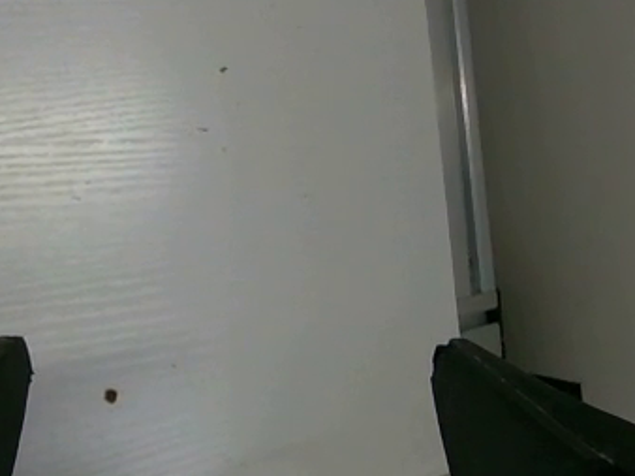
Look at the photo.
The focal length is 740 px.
Input: Who's closer to the camera, the spot at <609, 435> or the spot at <425, 74>?
Output: The spot at <609, 435>.
Input: How far is the spot at <609, 435> from the spot at <408, 185>? (in centimetres)
Output: About 28.6 centimetres.
Input: The spot at <408, 185> closer than the spot at <29, 157>?
Output: No.
Input: Tell me the distance from the viewpoint to the spot at <630, 36>. (in centimetres)
Output: About 37.4 centimetres.
Input: Quick one: depth of the spot at <228, 277>? (in centimetres)
Output: About 32.3 centimetres.
